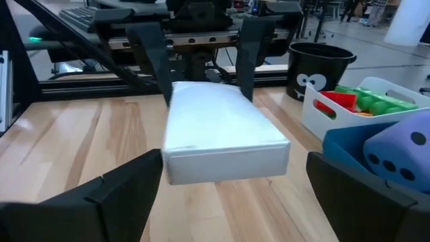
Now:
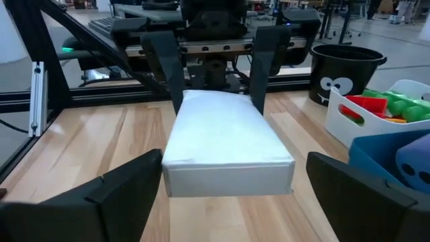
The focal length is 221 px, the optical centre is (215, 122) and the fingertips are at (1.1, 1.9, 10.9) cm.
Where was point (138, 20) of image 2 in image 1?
[122, 11]
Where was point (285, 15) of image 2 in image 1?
[269, 7]
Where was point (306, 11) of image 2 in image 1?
[288, 3]
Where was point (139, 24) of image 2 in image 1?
[123, 15]
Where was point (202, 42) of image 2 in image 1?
[188, 33]
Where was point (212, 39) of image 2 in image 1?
[198, 31]
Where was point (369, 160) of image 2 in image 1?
[341, 151]
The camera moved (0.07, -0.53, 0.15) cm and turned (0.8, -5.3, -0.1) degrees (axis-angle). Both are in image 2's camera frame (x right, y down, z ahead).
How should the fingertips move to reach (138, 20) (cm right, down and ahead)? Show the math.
In image 1: (122, 11)
Lens distortion: small
Corrected for the turn = (122, 11) rotated by (-0.8, 5.3, 0.1) degrees = (146, 18)
Shift in x = 146 − 138 = 8 px, too small to triangulate
Depth by eye ≈ 19.1 cm
Right of the camera = (x − centre x) × depth / focal length = (138 − 215) × 19.1 / 221 = -6.7 cm
Down from the camera = (y − centre y) × depth / focal length = (20 − 122) × 19.1 / 221 = -8.8 cm
Offset = (right, down, depth) − fingertips = (-6.7, -8.8, 19.1) − (1.1, 1.9, 10.9) = (-7.8, -10.7, 8.2) cm
Between the fingers? no
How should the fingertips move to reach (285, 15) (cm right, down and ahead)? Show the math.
In image 1: (269, 7)
Lens distortion: small
Corrected for the turn = (269, 7) rotated by (-0.8, 5.3, 0.1) degrees = (291, 8)
Shift in y = 8 − 15 = -7 px, too small to triangulate
Depth by eye ≈ 18.5 cm
Right of the camera = (x − centre x) × depth / focal length = (285 − 215) × 18.5 / 221 = 5.9 cm
Down from the camera = (y − centre y) × depth / focal length = (15 − 122) × 18.5 / 221 = -9.0 cm
Offset = (right, down, depth) − fingertips = (5.9, -9.0, 18.5) − (1.1, 1.9, 10.9) = (4.8, -10.9, 7.6) cm
Between the fingers? no
